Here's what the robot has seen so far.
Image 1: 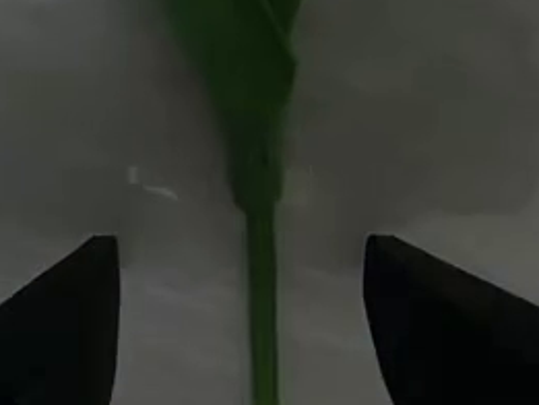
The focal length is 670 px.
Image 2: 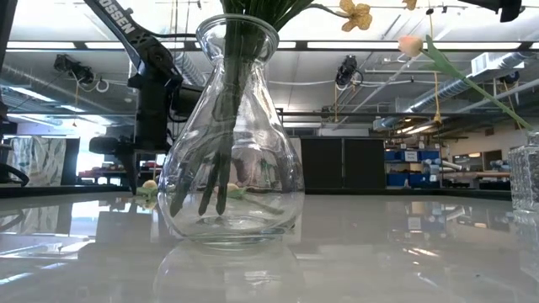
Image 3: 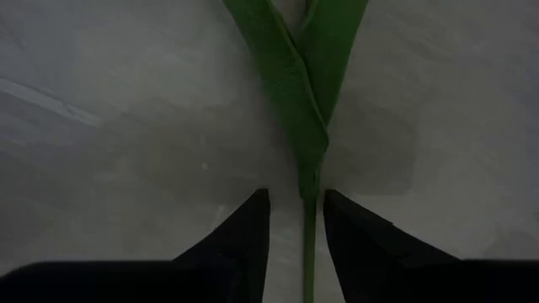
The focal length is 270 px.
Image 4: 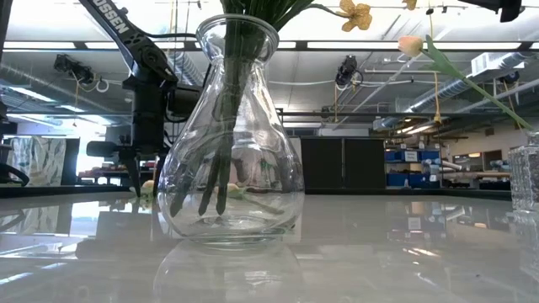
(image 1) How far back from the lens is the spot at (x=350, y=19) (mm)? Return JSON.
{"value_mm": 105}
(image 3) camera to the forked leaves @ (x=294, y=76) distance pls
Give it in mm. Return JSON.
{"value_mm": 87}
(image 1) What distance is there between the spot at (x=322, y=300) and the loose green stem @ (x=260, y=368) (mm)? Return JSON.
{"value_mm": 18}
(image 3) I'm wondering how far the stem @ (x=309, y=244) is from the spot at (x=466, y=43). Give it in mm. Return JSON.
{"value_mm": 88}
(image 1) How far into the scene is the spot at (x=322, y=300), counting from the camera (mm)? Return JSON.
{"value_mm": 126}
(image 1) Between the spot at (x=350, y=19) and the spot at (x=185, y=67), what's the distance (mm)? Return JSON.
{"value_mm": 27}
